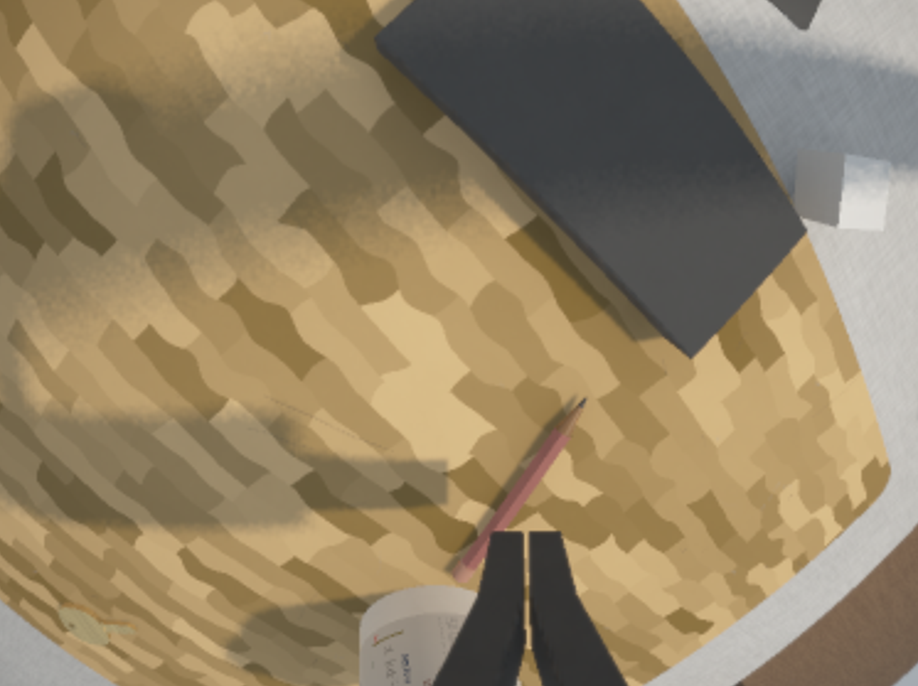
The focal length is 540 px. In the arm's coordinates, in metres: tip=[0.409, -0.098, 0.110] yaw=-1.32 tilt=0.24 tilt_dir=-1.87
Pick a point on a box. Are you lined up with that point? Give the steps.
Box: at (599, 121)
Going straight down, the gripper lands at: (498, 471)
Gap right in the image ≈ 0.026 m
Gap up in the image ≈ 0.113 m
Image right, in the arm's axes = (cos(yaw), sin(yaw)) = (cos(-1.32), sin(-1.32)) = (0.248, -0.969)
Image up, in the arm's axes = (-sin(yaw), cos(yaw)) = (0.969, 0.248)
Move = gap right × image right + gap up × image up = 0.026 × (0.248, -0.969) + 0.113 × (0.969, 0.248) = (0.116, 0.003) m
Goal = tip + move = (0.409, -0.098) + (0.116, 0.003) = (0.525, -0.095) m
Distance to move = √(0.116² + 0.003²) = 0.116 m
Lined up (within 0.02 m)? 0.116 ≥ 0.02, so no
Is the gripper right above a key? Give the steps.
Key: at (92, 625)
Going straight down, the gripper lands at: (498, 471)
Gap right in the image ≈ -0.199 m
Gap up in the image ≈ -0.076 m
Image right, in the arm's axes = (cos(yaw), sin(yaw)) = (cos(-1.32), sin(-1.32)) = (0.248, -0.969)
Image up, in the arm's axes = (-sin(yaw), cos(yaw)) = (0.969, 0.248)
Move = gap right × image right + gap up × image up = -0.199 × (0.248, -0.969) + (-0.076) × (0.969, 0.248) = (-0.123, 0.174) m
Goal = tip + move = (0.409, -0.098) + (-0.123, 0.174) = (0.286, 0.076) m
Distance to move = √((-0.123)² + 0.174²) = 0.213 m
Lined up (within 0.02 m)? 0.213 ≥ 0.02, so no
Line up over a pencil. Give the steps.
Pencil: at (520, 492)
Going straight down, the gripper lands at: (498, 471)
Gap right in the image ≈ 0.006 m
Gap up in the image ≈ -0.006 m
Image right, in the arm's axes = (cos(yaw), sin(yaw)) = (cos(-1.32), sin(-1.32)) = (0.248, -0.969)
Image up, in the arm's axes = (-sin(yaw), cos(yaw)) = (0.969, 0.248)
Move = gap right × image right + gap up × image up = 0.006 × (0.248, -0.969) + (-0.006) × (0.969, 0.248) = (-0.004, -0.007) m
Goal = tip + move = (0.409, -0.098) + (-0.004, -0.007) = (0.405, -0.105) m
Distance to move = √((-0.004)² + (-0.007)²) = 0.008 m
Lined up before the move (within 0.02 m)? 0.008 < 0.02, so yes
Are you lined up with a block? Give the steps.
Block: at (842, 190)
Going straight down, the gripper lands at: (498, 471)
Gap right in the image ≈ 0.108 m
Gap up in the image ≈ 0.097 m
Image right, in the arm's axes = (cos(yaw), sin(yaw)) = (cos(-1.32), sin(-1.32)) = (0.248, -0.969)
Image up, in the arm's axes = (-sin(yaw), cos(yaw)) = (0.969, 0.248)
Move = gap right × image right + gap up × image up = 0.108 × (0.248, -0.969) + 0.097 × (0.969, 0.248) = (0.121, -0.081) m
Goal = tip + move = (0.409, -0.098) + (0.121, -0.081) = (0.530, -0.179) m
Distance to move = √(0.121² + (-0.081)²) = 0.146 m
Lined up (within 0.02 m)? 0.146 ≥ 0.02, so no
